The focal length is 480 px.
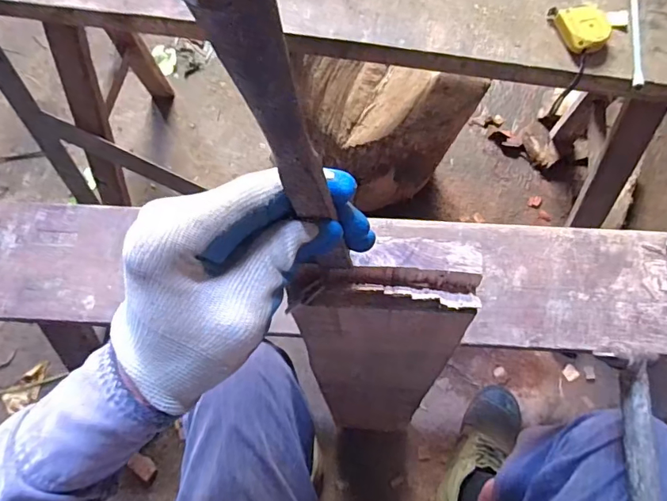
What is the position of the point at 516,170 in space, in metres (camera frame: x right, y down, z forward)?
(0.417, -0.183, 1.090)

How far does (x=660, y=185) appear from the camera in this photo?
1078 mm

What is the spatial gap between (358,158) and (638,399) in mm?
564

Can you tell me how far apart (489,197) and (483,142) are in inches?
5.68

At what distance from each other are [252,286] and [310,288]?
8.1cm

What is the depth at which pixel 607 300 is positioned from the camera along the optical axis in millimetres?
494

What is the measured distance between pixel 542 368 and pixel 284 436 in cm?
66.0

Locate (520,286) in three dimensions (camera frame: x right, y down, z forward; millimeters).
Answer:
(197, 38, 502)

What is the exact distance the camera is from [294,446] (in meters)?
0.458

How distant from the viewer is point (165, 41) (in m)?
1.183

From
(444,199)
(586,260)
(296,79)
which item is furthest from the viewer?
(444,199)

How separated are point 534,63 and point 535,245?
9.57 inches

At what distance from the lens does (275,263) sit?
217 mm

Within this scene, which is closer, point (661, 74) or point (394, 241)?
point (394, 241)

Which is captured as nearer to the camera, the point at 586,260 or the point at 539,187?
the point at 586,260

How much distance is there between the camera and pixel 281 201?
209 millimetres

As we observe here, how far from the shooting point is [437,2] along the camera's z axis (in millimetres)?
625

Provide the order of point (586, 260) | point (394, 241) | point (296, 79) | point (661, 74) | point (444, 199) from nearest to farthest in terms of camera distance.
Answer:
point (394, 241)
point (586, 260)
point (661, 74)
point (296, 79)
point (444, 199)

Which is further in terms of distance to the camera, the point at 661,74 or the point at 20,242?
the point at 661,74

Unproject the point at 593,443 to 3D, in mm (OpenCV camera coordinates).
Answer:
(244, 181, 448)

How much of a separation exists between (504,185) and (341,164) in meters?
0.430

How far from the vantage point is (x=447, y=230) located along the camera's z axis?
1.717 feet

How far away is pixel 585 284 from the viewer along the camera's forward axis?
19.79 inches
